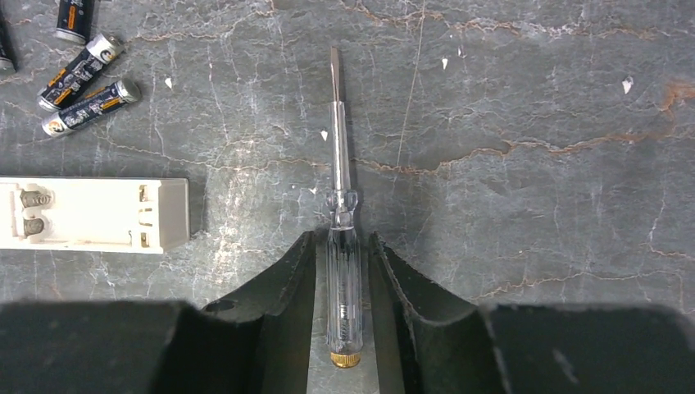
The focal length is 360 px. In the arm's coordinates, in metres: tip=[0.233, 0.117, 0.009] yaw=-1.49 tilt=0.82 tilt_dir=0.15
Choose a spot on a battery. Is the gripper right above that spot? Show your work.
Battery: at (59, 94)
Spot straight below the gripper: (342, 238)
Offset right in the picture ≈ -0.120 m
Offset up in the picture ≈ 0.061 m
Picture right, in the arm's axes = (cos(yaw), sin(yaw)) = (cos(-1.49), sin(-1.49)) = (0.081, -0.997)
Picture up, in the arm's axes = (-sin(yaw), cos(yaw)) = (0.997, 0.081)
Move = offset right × picture right + offset up × picture up = -0.120 × (0.081, -0.997) + 0.061 × (0.997, 0.081) = (0.051, 0.125) m
Target = tip + move = (0.233, 0.117) + (0.051, 0.125) = (0.284, 0.242) m
Length of the move = √(0.051² + 0.125²) = 0.135 m
Lined up (within 0.02 m)? 0.135 ≥ 0.02, so no
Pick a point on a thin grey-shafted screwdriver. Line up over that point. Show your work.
Thin grey-shafted screwdriver: at (343, 334)
Spot straight below the gripper: (342, 238)
Offset right in the picture ≈ 0.001 m
Offset up in the picture ≈ -0.041 m
Picture right, in the arm's axes = (cos(yaw), sin(yaw)) = (cos(-1.49), sin(-1.49)) = (0.081, -0.997)
Picture up, in the arm's axes = (-sin(yaw), cos(yaw)) = (0.997, 0.081)
Move = offset right × picture right + offset up × picture up = 0.001 × (0.081, -0.997) + (-0.041) × (0.997, 0.081) = (-0.041, -0.004) m
Target = tip + move = (0.233, 0.117) + (-0.041, -0.004) = (0.192, 0.113) m
Length of the move = √((-0.041)² + (-0.004)²) = 0.041 m
Lined up before moving (within 0.02 m)? 0.041 ≥ 0.02, so no
